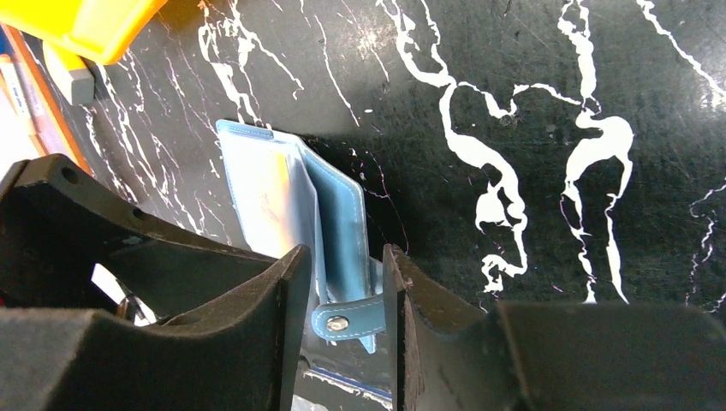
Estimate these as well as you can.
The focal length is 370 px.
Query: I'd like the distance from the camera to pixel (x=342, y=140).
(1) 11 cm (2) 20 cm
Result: (2)
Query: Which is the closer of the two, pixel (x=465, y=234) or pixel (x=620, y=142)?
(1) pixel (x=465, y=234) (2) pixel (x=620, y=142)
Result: (2)
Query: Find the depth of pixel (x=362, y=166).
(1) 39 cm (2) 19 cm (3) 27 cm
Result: (2)
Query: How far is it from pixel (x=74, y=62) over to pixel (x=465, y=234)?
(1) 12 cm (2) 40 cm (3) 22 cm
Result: (2)
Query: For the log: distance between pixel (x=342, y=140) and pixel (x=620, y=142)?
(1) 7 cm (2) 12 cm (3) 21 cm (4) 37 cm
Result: (2)
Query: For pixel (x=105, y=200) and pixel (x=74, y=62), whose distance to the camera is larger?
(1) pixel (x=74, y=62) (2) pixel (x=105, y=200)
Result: (1)
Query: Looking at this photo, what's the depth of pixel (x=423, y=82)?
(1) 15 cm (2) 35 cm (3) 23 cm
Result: (1)
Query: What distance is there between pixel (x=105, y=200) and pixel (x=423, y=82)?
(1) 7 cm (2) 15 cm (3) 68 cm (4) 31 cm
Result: (2)
